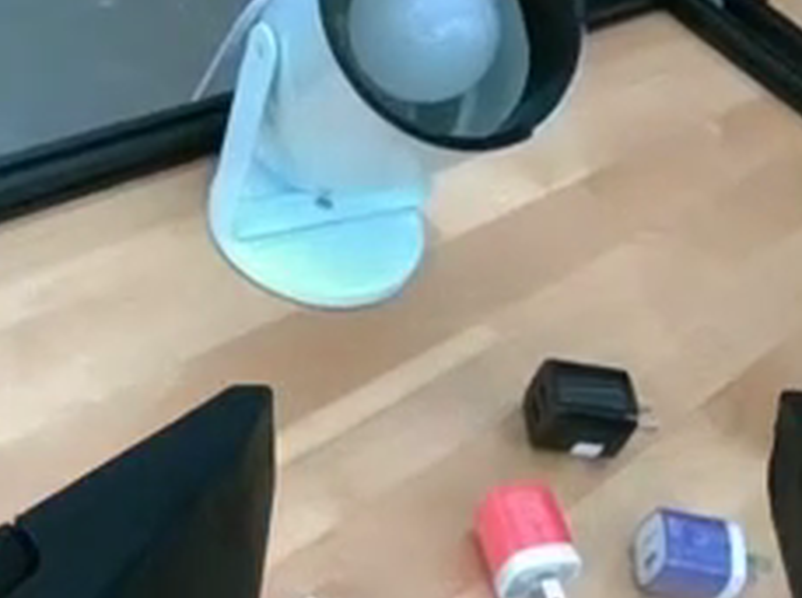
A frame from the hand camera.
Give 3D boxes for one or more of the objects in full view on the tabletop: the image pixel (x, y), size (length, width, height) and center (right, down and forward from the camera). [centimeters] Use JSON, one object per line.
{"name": "black usb charger", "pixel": [583, 410], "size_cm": [4.3, 2.6, 3.4], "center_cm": [7.6, 5.1, 49.6]}

